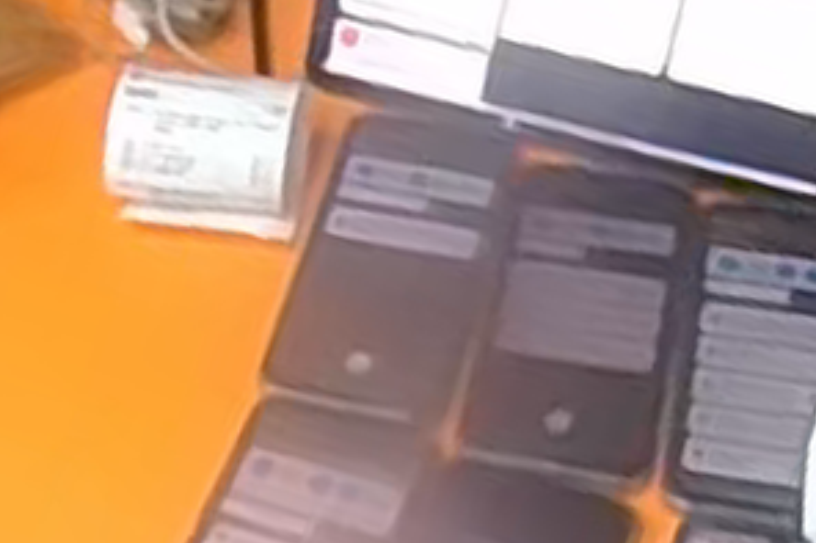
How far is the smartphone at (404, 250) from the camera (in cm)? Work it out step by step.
Edges: (438, 117), (348, 405)
True size parallel to the image plane ≈ 13.3 cm
Size in the image = √((438 - 348)² + (405 - 117)²) = 302 px
Focal length ≈ 1960 px
Depth = focal length × true size / size in the image = 1960 × 13.3 / 302 = 86.3 cm
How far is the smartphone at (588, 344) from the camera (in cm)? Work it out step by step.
Edges: (610, 171), (550, 469)
True size parallel to the image plane ≈ 13.0 cm
Size in the image = √((610 - 550)² + (469 - 171)²) = 304 px
Depth = focal length × true size / size in the image = 1960 × 13.0 / 304 = 83.8 cm
